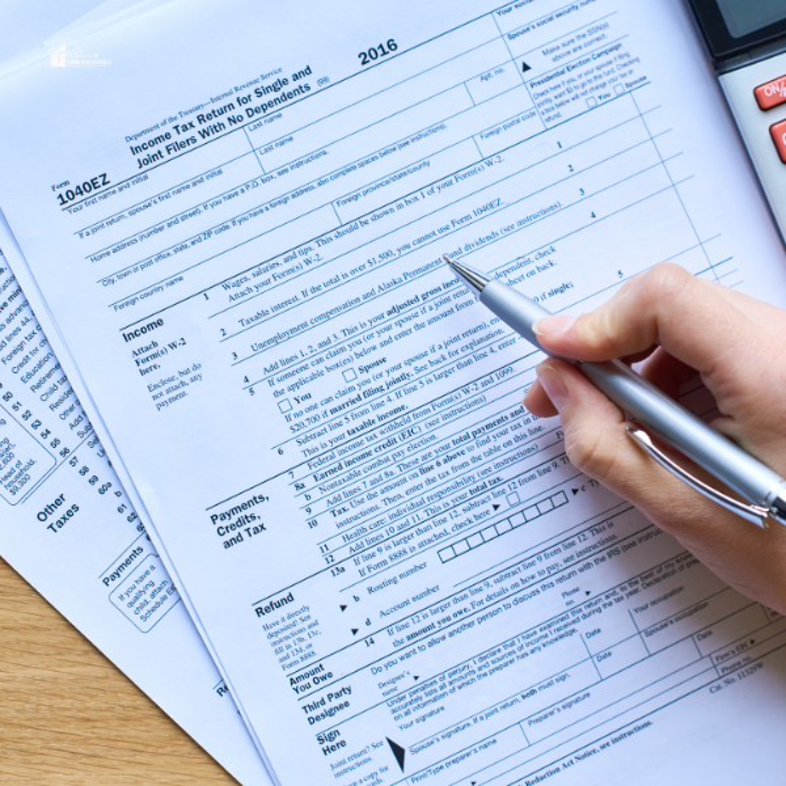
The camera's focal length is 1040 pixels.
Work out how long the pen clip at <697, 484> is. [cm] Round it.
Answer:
Approximately 4 centimetres.
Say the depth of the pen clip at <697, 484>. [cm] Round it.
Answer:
Roughly 25 centimetres.
